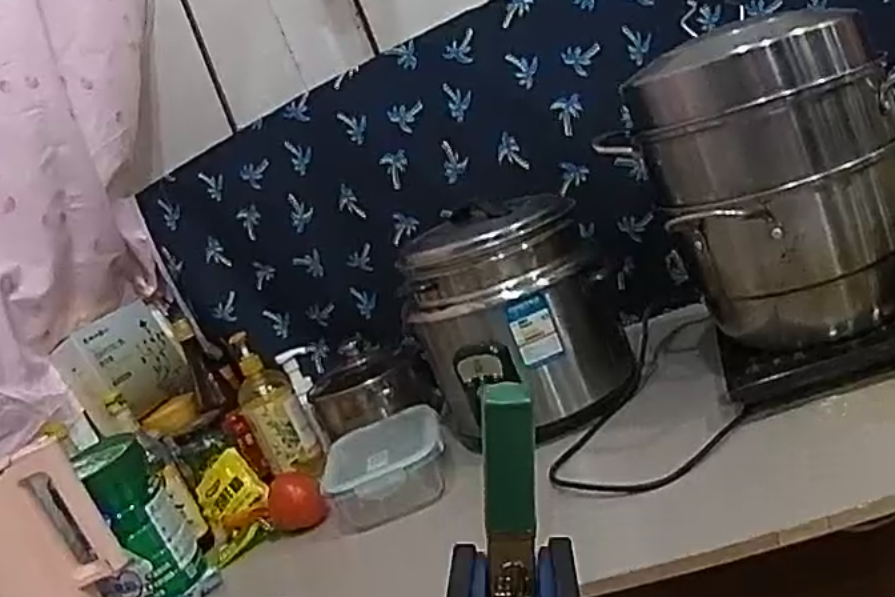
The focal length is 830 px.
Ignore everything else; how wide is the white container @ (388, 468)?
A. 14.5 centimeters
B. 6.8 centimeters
A
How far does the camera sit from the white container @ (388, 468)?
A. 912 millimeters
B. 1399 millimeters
A
